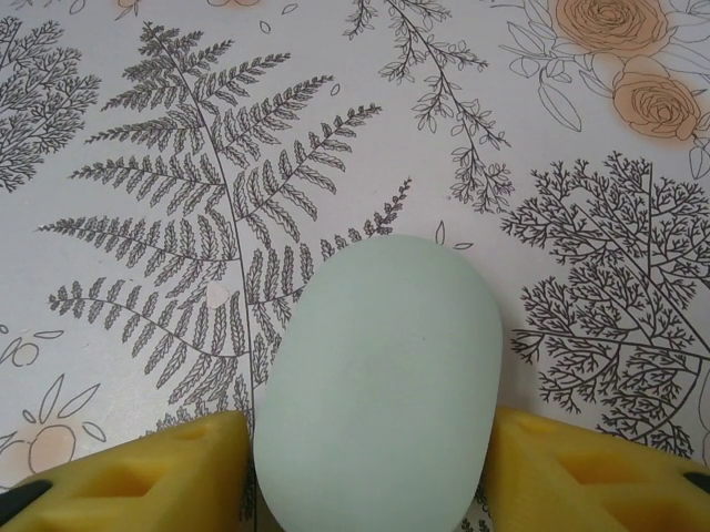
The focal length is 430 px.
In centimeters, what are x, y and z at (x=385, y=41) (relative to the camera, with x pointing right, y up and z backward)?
(0.9, 7.6, -14.6)

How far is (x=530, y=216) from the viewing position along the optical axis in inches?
4.66

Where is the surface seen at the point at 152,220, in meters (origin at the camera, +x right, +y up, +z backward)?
(-0.057, 0.013, -0.119)

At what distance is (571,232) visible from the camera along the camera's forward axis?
116 mm

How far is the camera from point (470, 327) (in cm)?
8.5

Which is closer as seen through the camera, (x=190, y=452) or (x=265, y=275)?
(x=190, y=452)

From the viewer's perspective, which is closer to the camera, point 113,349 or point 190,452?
point 190,452

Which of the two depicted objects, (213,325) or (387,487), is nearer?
(387,487)

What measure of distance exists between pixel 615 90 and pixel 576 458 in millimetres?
119

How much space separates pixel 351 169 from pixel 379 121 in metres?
0.020

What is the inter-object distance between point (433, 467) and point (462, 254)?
5.6cm

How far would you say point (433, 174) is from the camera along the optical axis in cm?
12.4

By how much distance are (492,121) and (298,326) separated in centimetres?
8.9

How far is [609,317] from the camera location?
106 mm

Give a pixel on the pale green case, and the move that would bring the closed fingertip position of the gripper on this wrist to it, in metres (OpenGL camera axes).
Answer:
(383,366), offset (0.003, 0.017, 0.013)

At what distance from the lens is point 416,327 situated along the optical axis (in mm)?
83

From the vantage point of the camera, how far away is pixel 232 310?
0.108 m

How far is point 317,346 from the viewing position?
0.083m
